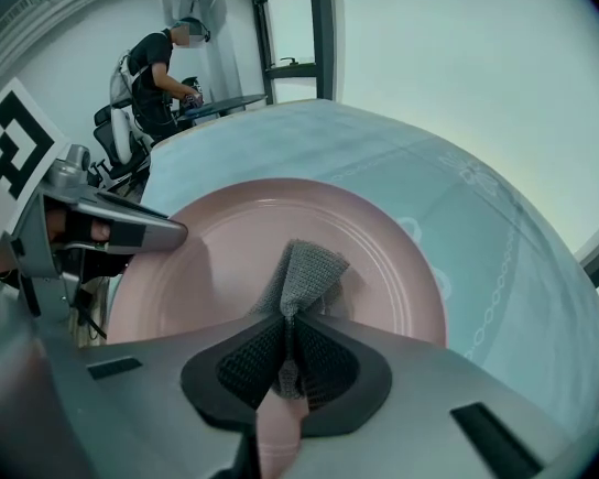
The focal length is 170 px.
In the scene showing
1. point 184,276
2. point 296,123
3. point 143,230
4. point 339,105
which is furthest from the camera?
point 339,105

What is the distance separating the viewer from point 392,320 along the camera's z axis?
112 mm

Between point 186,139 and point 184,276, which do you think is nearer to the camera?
point 184,276

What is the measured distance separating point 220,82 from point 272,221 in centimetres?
265.4

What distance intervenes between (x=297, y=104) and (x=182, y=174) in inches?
23.88

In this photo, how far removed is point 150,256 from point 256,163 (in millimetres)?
216

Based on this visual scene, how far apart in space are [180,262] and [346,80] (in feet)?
4.156

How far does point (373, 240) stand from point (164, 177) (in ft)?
1.255

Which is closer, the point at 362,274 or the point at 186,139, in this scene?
the point at 362,274

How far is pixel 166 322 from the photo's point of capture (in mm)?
111

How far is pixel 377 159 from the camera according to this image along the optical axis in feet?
0.873

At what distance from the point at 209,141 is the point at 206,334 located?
1.525ft

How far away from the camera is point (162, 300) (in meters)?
0.120

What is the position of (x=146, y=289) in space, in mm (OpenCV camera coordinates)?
(-137, 47, 115)

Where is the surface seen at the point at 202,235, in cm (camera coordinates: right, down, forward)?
(-10.6, -0.4, 16.4)

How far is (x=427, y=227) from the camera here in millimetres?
173

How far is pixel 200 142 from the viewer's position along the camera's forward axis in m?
0.366

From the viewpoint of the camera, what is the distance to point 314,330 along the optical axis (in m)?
0.084

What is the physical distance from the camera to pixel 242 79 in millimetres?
1215

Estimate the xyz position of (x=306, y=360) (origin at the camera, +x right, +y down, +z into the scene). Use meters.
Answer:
(0.005, 0.074, 0.090)

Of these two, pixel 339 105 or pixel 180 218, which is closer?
pixel 180 218

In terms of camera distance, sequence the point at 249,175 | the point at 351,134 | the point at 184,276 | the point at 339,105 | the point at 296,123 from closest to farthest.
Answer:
1. the point at 184,276
2. the point at 249,175
3. the point at 351,134
4. the point at 296,123
5. the point at 339,105

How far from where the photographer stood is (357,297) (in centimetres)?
13.0
